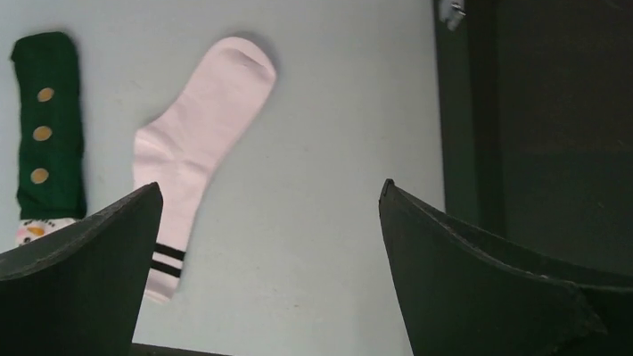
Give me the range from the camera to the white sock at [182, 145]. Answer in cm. 39.9 cm
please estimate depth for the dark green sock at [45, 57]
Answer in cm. 43.6 cm
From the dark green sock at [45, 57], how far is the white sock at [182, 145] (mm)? 198 mm
